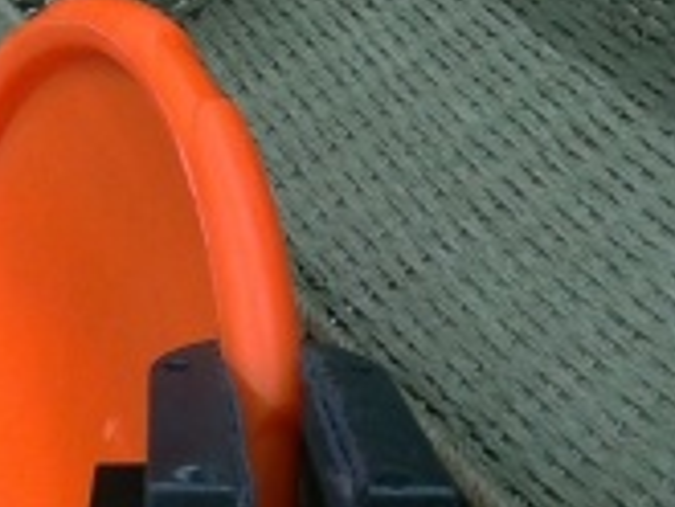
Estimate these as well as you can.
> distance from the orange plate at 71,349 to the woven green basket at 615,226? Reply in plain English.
The distance is about 10.7 inches.
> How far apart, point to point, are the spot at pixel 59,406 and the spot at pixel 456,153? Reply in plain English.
Approximately 10.4 inches.
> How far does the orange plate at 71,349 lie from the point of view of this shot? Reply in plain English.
About 7.9 inches.
